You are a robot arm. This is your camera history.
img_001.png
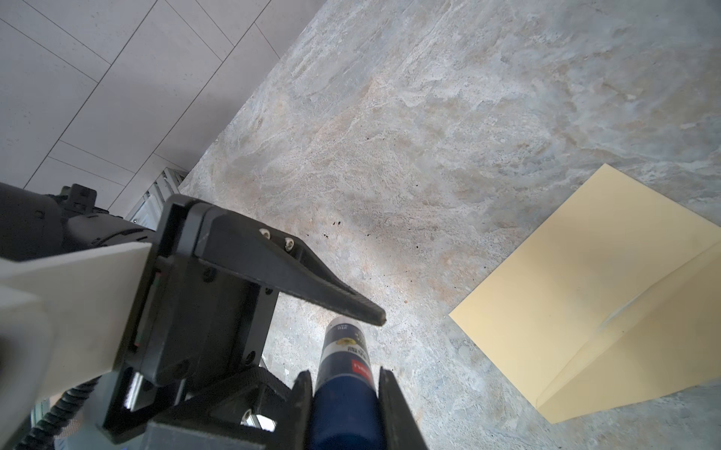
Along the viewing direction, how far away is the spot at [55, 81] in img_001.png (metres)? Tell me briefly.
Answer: It's about 0.410 m away.
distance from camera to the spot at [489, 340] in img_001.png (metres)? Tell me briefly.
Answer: About 0.272 m from the camera.
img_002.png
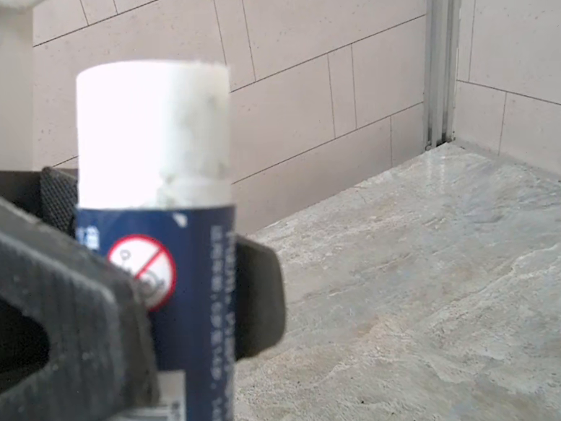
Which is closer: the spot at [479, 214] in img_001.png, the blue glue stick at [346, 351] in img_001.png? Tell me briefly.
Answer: The blue glue stick at [346, 351] in img_001.png is nearer.
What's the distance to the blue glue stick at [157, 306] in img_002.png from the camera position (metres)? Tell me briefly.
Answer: 0.065 m, roughly.
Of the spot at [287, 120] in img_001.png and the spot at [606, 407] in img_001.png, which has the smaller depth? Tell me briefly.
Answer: The spot at [606, 407] in img_001.png is closest.
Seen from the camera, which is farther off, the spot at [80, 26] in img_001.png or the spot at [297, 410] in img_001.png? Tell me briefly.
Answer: I think the spot at [80, 26] in img_001.png.
